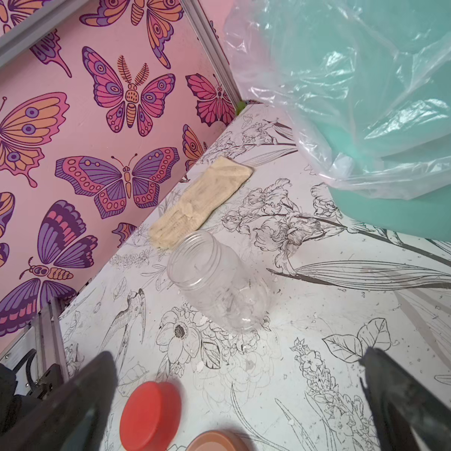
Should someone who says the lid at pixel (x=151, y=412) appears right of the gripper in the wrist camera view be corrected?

yes

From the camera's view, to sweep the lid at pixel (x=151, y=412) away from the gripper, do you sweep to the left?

yes

